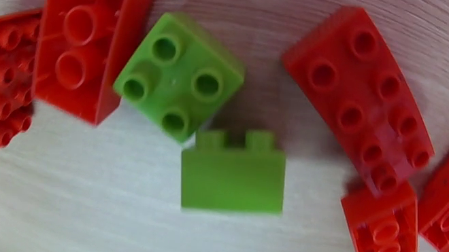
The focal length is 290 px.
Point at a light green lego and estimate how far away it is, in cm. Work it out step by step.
Position in the image: (180, 75)
Edges: (141, 44), (218, 108)
Apparent span = sqrt((218 - 141)**2 + (108 - 44)**2) = 100 px
Real span ~ 3.1 cm
Depth = focal length * real span / apparent span = 290 * 3.1 / 100 = 9.0 cm
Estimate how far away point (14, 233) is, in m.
0.187
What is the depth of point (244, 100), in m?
0.105
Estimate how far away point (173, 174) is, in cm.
12.6
